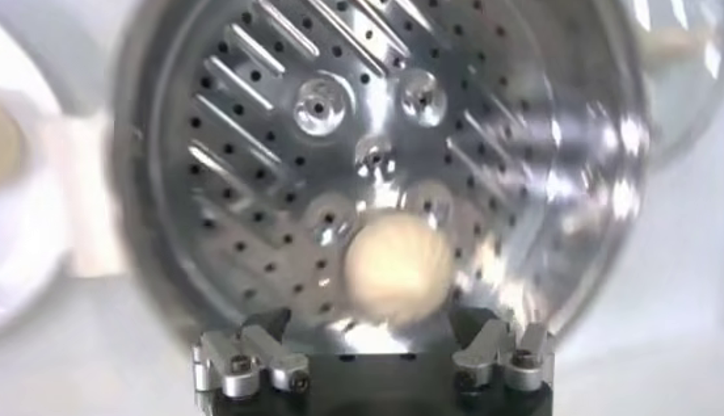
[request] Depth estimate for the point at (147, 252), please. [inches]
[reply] 8.6 in
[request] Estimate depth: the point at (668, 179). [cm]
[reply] 55.2 cm
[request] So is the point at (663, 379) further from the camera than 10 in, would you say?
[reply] yep
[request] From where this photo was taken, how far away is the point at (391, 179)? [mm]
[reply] 297 mm
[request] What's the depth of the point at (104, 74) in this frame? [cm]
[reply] 37.4 cm
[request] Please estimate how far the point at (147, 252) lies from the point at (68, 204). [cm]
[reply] 4.4 cm
